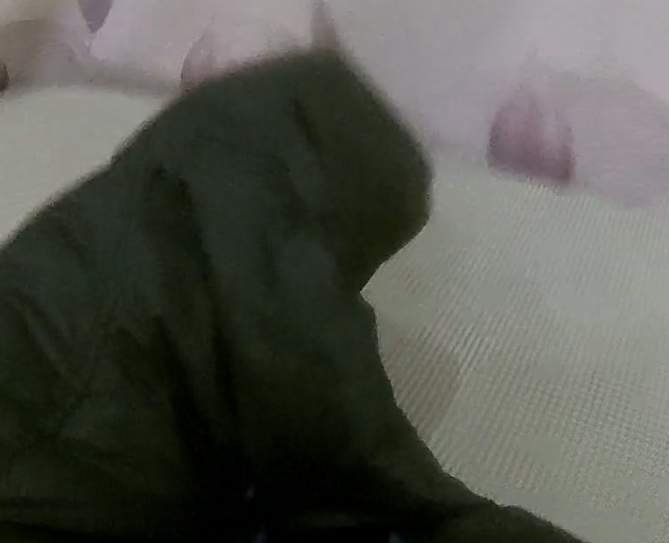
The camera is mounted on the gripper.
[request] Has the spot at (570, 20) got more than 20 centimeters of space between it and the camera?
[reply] Yep.
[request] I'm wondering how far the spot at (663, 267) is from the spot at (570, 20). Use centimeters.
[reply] Straight line: 14.7 centimeters.
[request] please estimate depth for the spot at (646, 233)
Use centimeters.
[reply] Around 36.6 centimeters.
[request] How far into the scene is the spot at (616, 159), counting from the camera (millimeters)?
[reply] The spot at (616, 159) sits about 374 millimeters away.
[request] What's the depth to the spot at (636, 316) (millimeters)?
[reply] Roughly 300 millimeters.
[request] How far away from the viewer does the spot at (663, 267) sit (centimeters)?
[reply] That's 33.6 centimeters.
